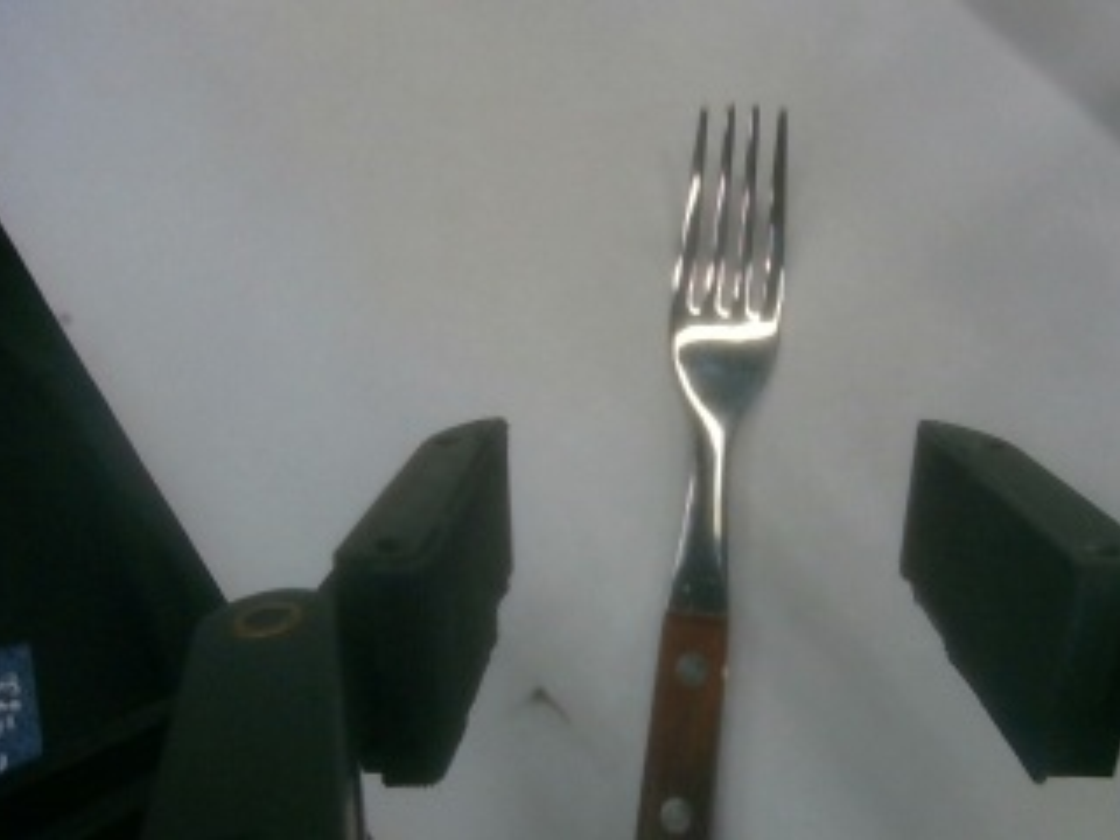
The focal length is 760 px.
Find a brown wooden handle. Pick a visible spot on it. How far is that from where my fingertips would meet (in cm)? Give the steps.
Where the fingertips would meet: at (700, 465), depth: about 11.2 cm
Brown wooden handle: at (694, 705), depth: about 14.8 cm
Ahead = object depth - fingertip depth = 14.8 - 11.2 = 3.6 cm
Right of the fingertips: about 0.2 cm
Down from the fingertips: about 4.9 cm
Distance = sqrt(ahead^2 + right^2 + down^2) = sqrt(3.6^2 + 0.2^2 + 4.9^2) = 6.1 cm
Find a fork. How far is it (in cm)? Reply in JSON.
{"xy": [726, 288], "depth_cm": 17.1}
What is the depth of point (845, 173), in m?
0.175
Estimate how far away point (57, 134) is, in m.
0.197
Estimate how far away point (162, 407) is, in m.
0.180
